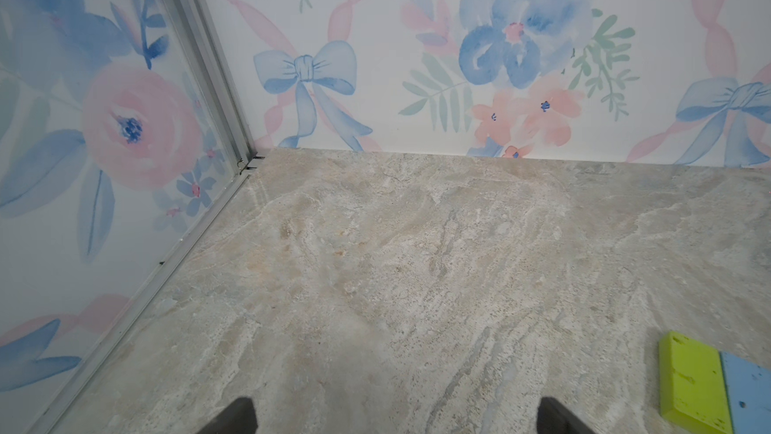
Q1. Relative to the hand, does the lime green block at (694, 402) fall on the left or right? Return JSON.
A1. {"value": "right"}

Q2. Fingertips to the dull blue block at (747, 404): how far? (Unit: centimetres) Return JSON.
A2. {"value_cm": 24.6}

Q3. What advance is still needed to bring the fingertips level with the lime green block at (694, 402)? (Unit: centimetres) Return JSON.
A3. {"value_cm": 6.2}

